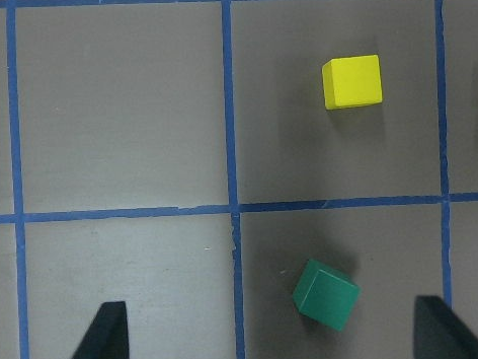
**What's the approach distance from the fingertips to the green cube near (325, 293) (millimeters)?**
308 millimeters along the approach axis.

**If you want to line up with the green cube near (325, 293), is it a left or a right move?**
Looks like right.

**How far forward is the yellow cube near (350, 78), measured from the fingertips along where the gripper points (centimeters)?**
33.5 centimeters along the approach axis.

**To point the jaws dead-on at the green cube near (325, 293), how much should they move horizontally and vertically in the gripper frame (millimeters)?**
To center the green cube near (325, 293) on the tool axis, the gripper moves 82 millimeters right and 134 millimeters down.

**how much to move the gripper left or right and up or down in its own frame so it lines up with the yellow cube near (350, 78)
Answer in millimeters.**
Aligning the claw with the yellow cube near (350, 78) in the gripper's frame takes 109 millimeters right and 84 millimeters up.

